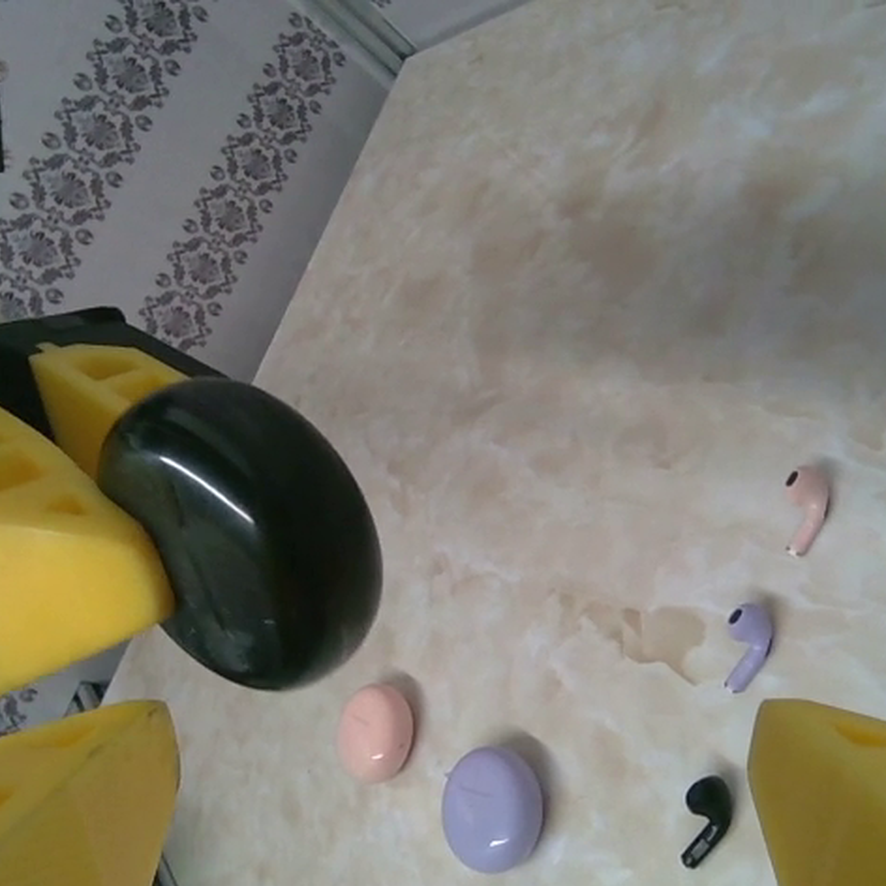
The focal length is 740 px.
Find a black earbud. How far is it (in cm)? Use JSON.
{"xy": [708, 798], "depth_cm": 25.2}
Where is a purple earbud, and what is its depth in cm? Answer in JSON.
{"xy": [749, 624], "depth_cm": 26.4}
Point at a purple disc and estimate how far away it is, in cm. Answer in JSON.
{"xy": [490, 793], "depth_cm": 30.5}
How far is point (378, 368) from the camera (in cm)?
54.7
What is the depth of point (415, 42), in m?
0.77
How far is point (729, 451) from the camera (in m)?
0.31
